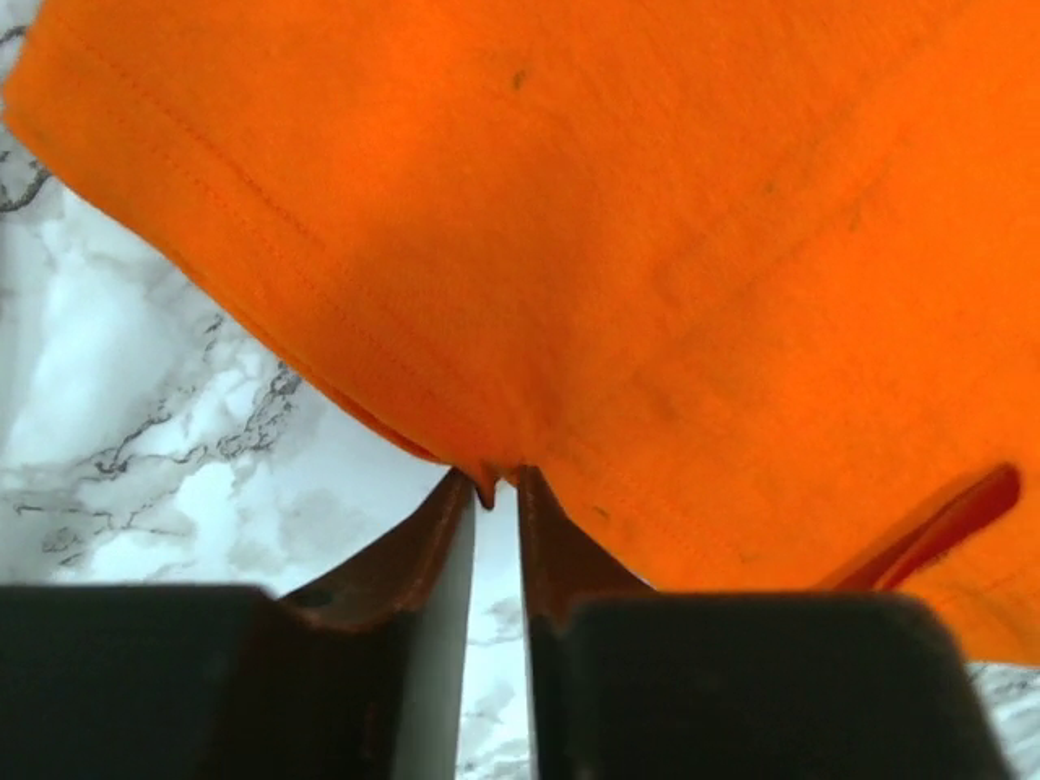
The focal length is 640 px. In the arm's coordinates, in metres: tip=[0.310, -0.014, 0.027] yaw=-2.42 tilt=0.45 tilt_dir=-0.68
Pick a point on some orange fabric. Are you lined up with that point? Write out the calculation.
Orange fabric: at (691, 259)
Where the gripper would land: (502, 453)
Error right in the image ≈ 0.042 m
Error up in the image ≈ 0.049 m
Image right, in the arm's axes = (cos(yaw), sin(yaw)) = (cos(-2.42), sin(-2.42)) = (-0.751, -0.661)
Image up, in the arm's axes = (-sin(yaw), cos(yaw)) = (0.661, -0.751)
Move = error right × image right + error up × image up = 0.042 × (-0.751, -0.661) + 0.049 × (0.661, -0.751) = (0.001, -0.065) m
Target = tip + move = (0.310, -0.014) + (0.001, -0.065) = (0.311, -0.079) m
Length of the move = √(0.001² + (-0.065)²) = 0.065 m
Lined up (within 0.02 m)? 0.065 ≥ 0.02, so no
